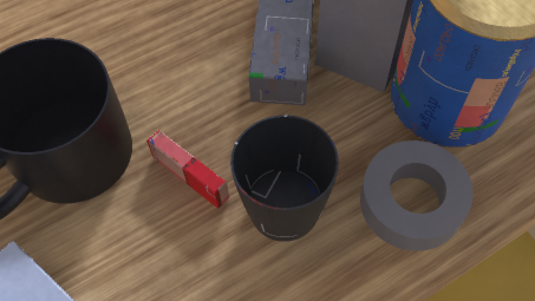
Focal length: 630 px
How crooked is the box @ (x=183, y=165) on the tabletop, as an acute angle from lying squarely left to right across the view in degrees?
41°
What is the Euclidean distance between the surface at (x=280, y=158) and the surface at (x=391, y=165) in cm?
6cm
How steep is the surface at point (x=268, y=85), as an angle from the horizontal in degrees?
90°
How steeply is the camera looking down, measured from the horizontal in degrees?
60°
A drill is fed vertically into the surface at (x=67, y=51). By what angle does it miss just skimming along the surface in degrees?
0°
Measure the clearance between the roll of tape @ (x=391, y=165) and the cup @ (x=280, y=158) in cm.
2cm
